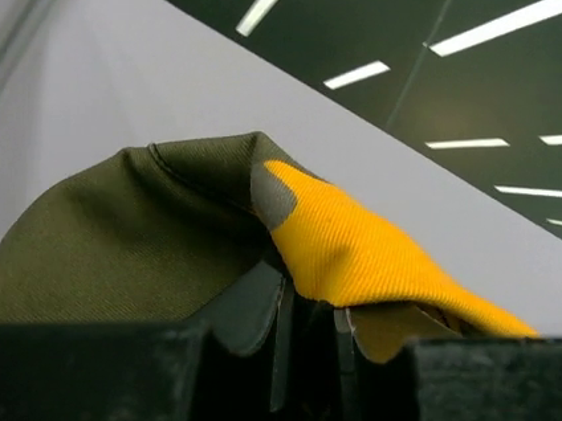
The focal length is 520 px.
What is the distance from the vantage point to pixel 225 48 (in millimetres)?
730

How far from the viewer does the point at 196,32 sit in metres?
0.718

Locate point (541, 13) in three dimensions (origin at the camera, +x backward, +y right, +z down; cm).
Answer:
(-219.4, 117.3, -88.4)

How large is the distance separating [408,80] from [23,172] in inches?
104.75

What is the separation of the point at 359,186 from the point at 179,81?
0.313 metres

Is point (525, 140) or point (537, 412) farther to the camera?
point (525, 140)

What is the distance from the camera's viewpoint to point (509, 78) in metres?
2.614

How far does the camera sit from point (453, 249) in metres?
0.863

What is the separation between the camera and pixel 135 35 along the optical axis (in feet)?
2.300

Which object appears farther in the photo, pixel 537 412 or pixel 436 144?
pixel 436 144

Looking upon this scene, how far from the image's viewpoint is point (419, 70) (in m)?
2.881

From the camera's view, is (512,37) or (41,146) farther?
(512,37)

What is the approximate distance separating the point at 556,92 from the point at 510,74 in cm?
24.3

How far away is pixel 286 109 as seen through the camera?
0.763m

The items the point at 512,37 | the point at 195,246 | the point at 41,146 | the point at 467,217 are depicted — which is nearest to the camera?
the point at 195,246

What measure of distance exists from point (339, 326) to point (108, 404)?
53 millimetres

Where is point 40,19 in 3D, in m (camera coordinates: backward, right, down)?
(-0.662, -0.309, -0.247)

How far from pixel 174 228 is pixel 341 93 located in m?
3.491

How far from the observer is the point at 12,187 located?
0.694 m

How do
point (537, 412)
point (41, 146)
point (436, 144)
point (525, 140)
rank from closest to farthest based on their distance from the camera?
1. point (537, 412)
2. point (41, 146)
3. point (525, 140)
4. point (436, 144)

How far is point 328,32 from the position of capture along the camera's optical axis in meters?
3.002

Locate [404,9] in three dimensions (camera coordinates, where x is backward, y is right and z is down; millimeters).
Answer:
(-2535, 632, -1024)

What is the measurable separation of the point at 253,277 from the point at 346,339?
0.031 meters
